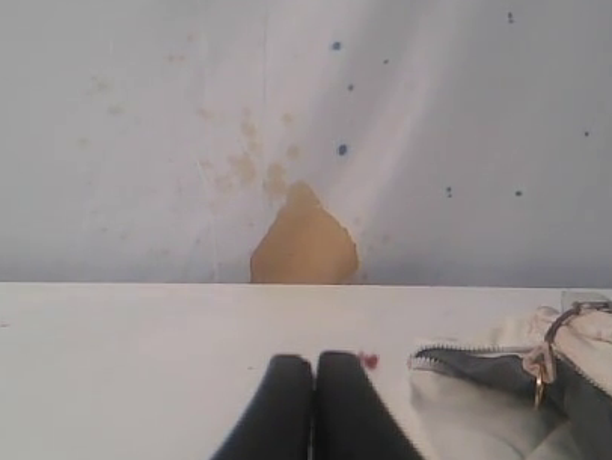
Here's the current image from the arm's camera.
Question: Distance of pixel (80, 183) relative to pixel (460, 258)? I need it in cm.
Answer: 40.8 centimetres

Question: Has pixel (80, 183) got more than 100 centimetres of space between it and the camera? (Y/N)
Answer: N

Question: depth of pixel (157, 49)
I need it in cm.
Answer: 71.5 centimetres

